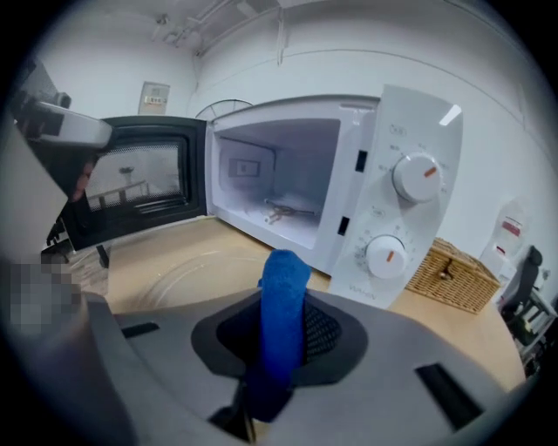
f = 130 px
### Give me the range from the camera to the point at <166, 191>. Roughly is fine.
Maybe 0.24 metres.

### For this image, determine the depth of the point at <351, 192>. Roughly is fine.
It's roughly 0.14 metres from the lens.

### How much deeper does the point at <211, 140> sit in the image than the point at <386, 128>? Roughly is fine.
by 0.18 metres

